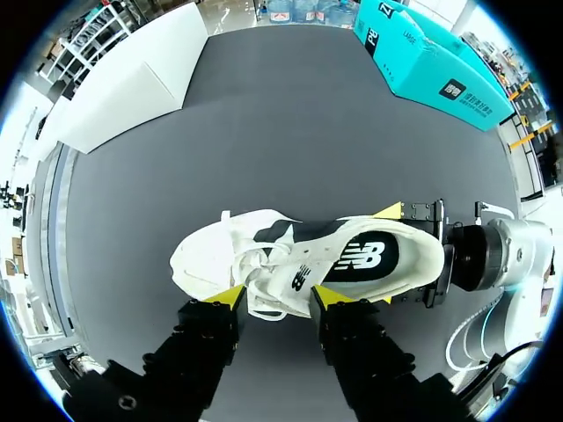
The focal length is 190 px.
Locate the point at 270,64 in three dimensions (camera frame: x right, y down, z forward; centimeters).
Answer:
(-1.8, -29.2, 27.1)

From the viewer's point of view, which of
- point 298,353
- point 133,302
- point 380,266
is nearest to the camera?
point 380,266

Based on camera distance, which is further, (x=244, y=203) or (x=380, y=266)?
(x=244, y=203)

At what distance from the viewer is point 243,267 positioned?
0.520 ft

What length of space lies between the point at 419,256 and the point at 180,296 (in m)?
0.31

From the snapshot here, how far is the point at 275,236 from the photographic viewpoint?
0.17 m

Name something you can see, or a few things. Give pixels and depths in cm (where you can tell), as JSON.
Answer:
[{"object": "dark insole", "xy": [365, 259], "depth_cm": 18.7}, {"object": "white laces", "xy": [255, 265]}]

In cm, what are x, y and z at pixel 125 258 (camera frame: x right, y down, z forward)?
(-27.8, 7.8, 24.2)

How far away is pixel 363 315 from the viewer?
7.7cm

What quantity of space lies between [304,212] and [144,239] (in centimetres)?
25.6

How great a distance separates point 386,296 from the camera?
0.14 meters

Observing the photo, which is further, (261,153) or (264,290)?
(261,153)

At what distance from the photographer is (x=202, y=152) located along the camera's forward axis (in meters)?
0.25

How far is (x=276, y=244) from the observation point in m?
0.16

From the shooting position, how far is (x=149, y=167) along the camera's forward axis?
10.15 inches

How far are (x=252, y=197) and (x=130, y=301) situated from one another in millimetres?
303

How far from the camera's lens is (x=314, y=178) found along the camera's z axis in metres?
0.24

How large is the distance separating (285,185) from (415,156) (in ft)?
0.74
